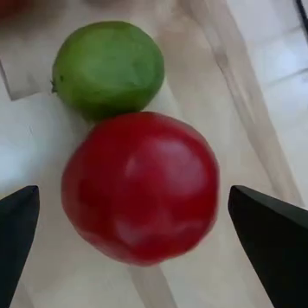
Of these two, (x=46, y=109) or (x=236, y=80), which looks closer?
(x=46, y=109)

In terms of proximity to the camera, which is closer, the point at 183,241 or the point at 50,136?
the point at 183,241

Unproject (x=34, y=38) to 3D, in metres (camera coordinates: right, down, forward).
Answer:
(-0.067, -0.064, 0.148)

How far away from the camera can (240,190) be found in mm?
106

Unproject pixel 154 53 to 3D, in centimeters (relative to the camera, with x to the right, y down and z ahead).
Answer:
(0.0, -4.5, 12.8)

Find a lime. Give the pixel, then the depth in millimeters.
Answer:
[108,69], 118 millimeters

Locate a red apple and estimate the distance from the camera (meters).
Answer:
[140, 186], 0.100 meters

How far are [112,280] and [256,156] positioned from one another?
0.114 meters

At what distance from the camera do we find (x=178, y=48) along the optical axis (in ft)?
0.568

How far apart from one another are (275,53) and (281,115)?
0.133 ft

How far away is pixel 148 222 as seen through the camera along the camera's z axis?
0.328 ft

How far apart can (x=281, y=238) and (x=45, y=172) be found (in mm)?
114

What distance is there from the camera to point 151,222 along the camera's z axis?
100mm

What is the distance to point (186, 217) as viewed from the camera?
104 mm

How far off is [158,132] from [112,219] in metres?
0.036

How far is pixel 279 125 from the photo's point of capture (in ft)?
0.626

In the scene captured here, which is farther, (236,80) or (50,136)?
(236,80)

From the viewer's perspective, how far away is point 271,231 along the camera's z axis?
0.293ft

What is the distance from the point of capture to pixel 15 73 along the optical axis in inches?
5.69
